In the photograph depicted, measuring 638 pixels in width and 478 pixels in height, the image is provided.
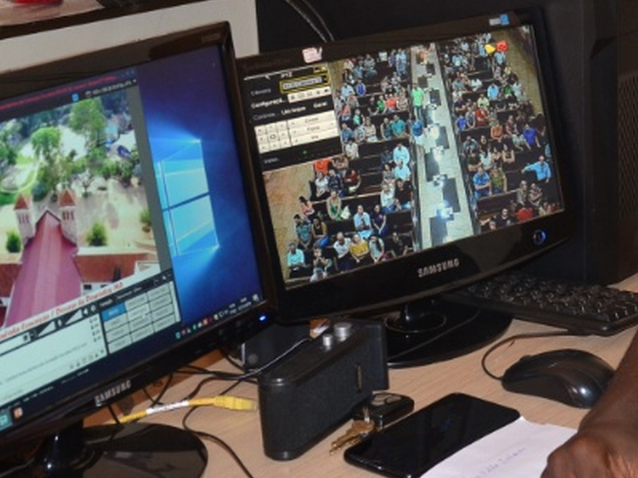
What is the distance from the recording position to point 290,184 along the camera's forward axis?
1671mm

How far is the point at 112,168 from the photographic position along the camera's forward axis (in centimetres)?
138

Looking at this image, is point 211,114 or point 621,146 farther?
point 621,146

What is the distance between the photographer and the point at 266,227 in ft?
5.24

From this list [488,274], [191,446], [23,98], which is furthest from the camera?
[488,274]

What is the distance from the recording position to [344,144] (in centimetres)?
171

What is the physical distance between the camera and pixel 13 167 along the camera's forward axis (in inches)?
50.9

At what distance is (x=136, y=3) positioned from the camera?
2426 millimetres

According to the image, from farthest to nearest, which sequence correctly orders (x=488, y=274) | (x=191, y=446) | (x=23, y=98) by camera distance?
1. (x=488, y=274)
2. (x=191, y=446)
3. (x=23, y=98)

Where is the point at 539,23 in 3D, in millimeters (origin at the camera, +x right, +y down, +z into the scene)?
(292, -287, 1833)

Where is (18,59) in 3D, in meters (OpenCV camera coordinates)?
(-0.51, -0.31, 2.43)

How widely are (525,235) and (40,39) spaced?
1022 mm

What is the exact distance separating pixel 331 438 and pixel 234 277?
0.69 ft

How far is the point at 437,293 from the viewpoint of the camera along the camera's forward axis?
1.80 metres

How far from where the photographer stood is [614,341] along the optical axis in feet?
5.77

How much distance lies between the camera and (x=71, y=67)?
1334 mm

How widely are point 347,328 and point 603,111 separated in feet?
1.70

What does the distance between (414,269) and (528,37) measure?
1.14 feet

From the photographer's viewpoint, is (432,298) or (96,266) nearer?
(96,266)

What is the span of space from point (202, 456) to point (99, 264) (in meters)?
0.26

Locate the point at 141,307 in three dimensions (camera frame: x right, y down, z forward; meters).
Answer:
(-0.18, 0.07, 1.42)

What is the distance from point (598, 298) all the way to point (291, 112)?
1.63ft

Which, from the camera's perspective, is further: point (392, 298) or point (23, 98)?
point (392, 298)
